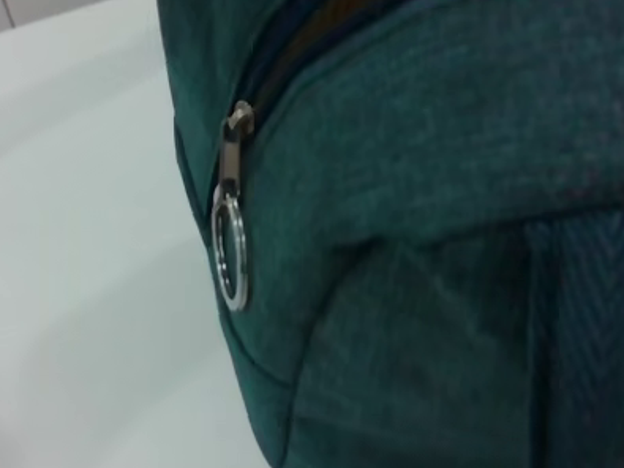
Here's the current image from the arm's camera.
Checking: how far is the spot at pixel (184, 339) from my camera right now?
Depth: 37.4 centimetres.
Estimate depth: the spot at pixel (447, 370).
19.4 centimetres or so.
How far off is the spot at pixel (447, 370) from the spot at pixel (24, 38)?
It comes to 52.7 centimetres.
Depth-wise, how much farther is the spot at pixel (8, 190) than the spot at pixel (327, 399)?
About 25.7 centimetres further away.
